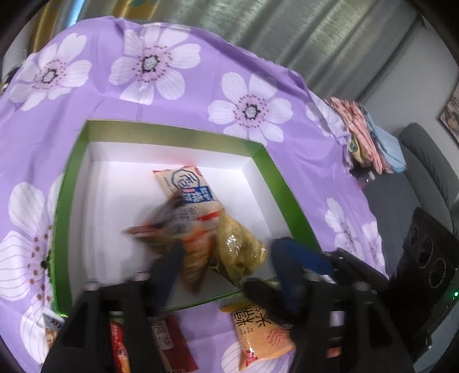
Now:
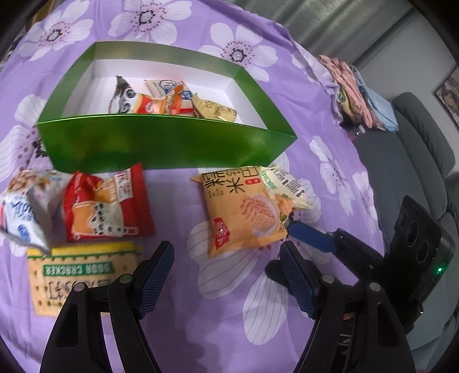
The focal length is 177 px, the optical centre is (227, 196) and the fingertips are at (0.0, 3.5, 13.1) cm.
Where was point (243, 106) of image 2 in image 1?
[262, 192]
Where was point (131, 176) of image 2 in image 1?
[168, 328]
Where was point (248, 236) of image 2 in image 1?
[272, 353]
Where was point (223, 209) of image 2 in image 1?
[253, 342]
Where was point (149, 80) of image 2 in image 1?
[159, 172]
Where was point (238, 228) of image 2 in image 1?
[265, 352]
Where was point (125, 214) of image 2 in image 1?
[170, 360]
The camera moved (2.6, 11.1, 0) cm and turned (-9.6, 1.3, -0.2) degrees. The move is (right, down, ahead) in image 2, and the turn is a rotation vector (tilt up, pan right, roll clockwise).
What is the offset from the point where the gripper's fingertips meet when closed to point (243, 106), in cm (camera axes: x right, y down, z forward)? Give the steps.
Match in image 1: (262, 192)
Lens distortion: too large to triangulate
Depth by eye ~ 27.9 cm
Right of the camera ~ 2.8 cm
Down from the camera ~ -15.5 cm
From the fingertips = (right, down, depth) - fingertips = (2.8, -15.5, 27.9) - (0.0, 3.5, 13.1) = (2.8, -19.0, 14.8) cm
Between the fingers? no
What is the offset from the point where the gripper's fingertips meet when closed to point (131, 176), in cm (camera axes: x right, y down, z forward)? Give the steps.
Match in image 1: (168, 328)
Lens distortion: too large to triangulate
Depth by eye ~ 13.3 cm
Right of the camera ~ -8.1 cm
Down from the camera ~ -1.7 cm
From the fingertips = (right, down, depth) - fingertips = (-8.1, -1.7, 13.3) - (0.0, 3.5, 13.1) = (-8.1, -5.2, 0.2) cm
Between the fingers? no
